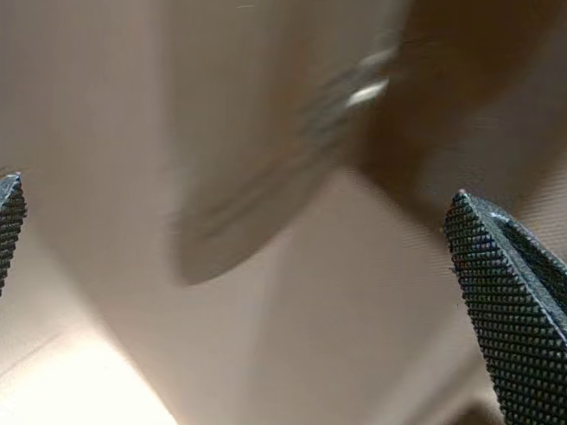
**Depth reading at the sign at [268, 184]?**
The camera is 314 millimetres from the sign at [268, 184].

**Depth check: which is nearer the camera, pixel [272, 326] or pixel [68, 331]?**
Pixel [272, 326] is the nearer one.

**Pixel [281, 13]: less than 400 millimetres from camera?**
yes

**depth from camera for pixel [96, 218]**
That's 652 millimetres.

